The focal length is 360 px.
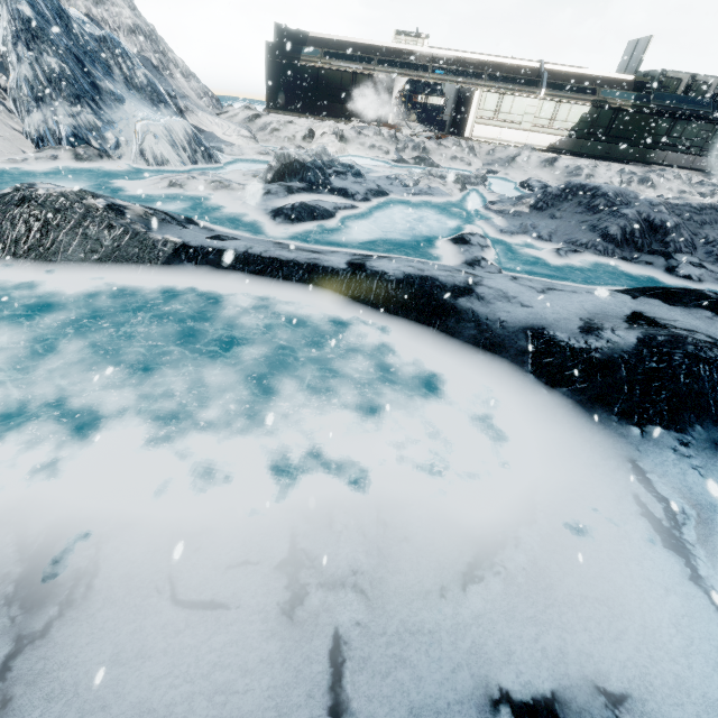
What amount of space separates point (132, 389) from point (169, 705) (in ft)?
11.8

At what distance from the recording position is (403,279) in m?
7.11

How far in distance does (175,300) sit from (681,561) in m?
7.89

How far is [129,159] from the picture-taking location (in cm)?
1358

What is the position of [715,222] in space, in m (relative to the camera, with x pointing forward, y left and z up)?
(11.75, -11.66, 4.46)

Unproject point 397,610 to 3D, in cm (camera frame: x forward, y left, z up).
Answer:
(295, -32, -207)

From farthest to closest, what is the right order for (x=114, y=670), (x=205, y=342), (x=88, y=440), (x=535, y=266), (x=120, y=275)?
1. (x=535, y=266)
2. (x=120, y=275)
3. (x=205, y=342)
4. (x=88, y=440)
5. (x=114, y=670)

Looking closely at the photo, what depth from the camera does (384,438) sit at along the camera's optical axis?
4.62 metres

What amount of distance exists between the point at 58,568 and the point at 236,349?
3.43m

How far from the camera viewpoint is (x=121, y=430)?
4324mm

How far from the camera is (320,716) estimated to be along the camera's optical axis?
93.8 inches

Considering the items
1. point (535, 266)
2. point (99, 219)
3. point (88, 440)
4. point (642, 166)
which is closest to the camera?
point (88, 440)

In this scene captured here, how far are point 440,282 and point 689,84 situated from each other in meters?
29.6

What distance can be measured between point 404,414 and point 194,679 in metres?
3.40

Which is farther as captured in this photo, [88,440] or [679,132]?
[679,132]

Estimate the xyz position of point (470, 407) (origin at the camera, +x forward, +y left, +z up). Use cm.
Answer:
(522, -162, -71)

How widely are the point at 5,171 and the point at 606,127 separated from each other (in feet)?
101

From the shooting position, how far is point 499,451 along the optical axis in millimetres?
4609

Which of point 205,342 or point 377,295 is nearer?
point 205,342

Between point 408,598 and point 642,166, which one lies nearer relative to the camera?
point 408,598

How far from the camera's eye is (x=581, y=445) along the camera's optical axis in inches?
184

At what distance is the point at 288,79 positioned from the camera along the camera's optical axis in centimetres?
2405

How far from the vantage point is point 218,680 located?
2508mm
